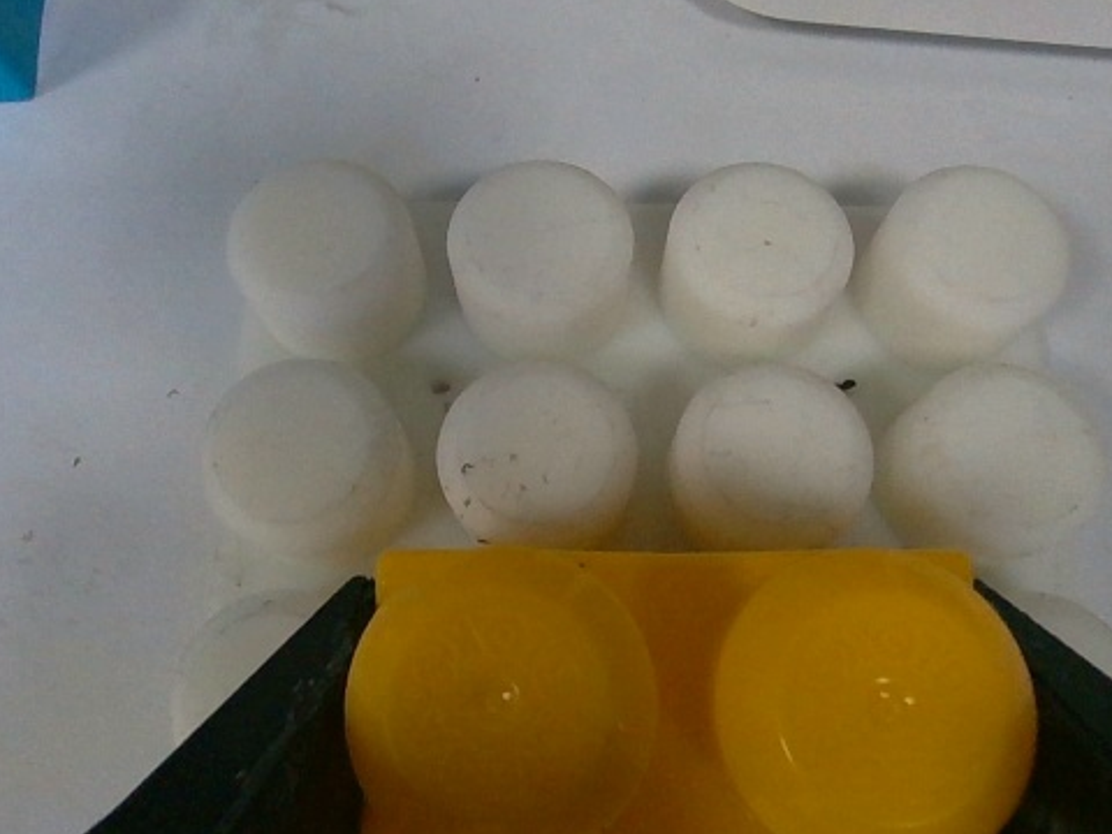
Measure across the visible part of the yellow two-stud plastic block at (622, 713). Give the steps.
Physical size ≈ 5.8 cm
Edge pixels: (348, 713), (1034, 713)
Size in pixels = 1034 − 348 = 686 px
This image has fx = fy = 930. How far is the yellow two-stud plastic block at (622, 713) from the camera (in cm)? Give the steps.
Depth = focal length × physical size / size in pixels = 930 × 5.8 / 686 = 7.9 cm
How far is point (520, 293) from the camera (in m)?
0.131
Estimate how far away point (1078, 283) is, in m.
0.161
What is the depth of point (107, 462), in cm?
14.4
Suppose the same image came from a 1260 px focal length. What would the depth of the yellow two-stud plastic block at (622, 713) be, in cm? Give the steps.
Depth = focal length × physical size / size in pixels = 1260 × 5.8 / 686 = 10.7 cm
